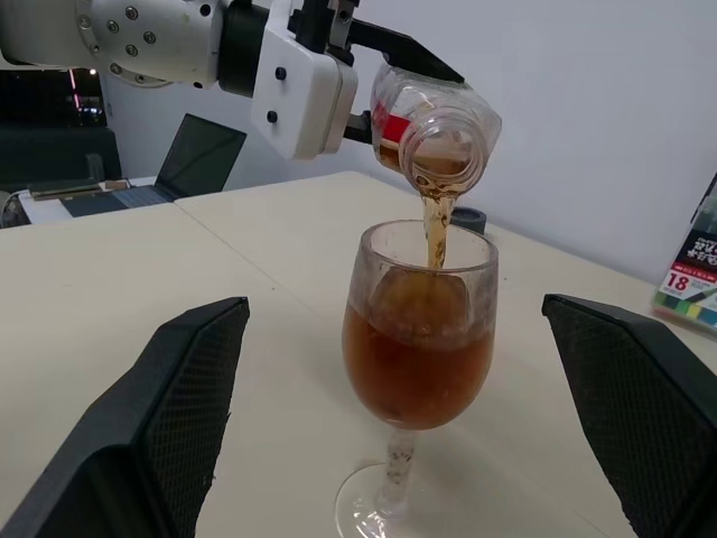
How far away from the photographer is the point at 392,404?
0.614 feet

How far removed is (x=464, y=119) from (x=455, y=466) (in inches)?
8.45

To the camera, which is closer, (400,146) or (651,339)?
(651,339)

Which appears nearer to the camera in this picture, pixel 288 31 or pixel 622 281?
pixel 288 31

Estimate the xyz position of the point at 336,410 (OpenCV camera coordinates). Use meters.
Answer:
(-0.012, 0.103, 0.319)

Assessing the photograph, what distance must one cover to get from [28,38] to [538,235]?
0.622 metres

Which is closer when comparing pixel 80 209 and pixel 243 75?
pixel 243 75

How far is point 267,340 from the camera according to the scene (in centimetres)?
38.8

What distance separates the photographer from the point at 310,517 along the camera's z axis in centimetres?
24.6

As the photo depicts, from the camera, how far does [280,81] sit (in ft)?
0.598

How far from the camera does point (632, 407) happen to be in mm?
71

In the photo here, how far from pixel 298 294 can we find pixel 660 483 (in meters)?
0.410

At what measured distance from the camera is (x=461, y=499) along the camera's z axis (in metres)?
0.260

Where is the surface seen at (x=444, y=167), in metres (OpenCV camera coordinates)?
(0.039, -0.044, 0.188)

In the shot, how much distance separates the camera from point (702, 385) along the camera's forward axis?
2.46 inches

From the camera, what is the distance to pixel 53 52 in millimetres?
210

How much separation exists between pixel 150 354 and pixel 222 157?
90.1 cm
